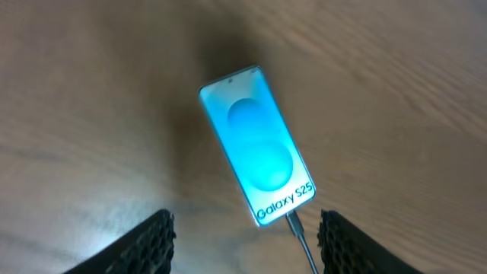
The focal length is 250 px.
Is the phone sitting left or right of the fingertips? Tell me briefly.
Right, that's it.

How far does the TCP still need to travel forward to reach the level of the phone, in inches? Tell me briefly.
5.3in or so.

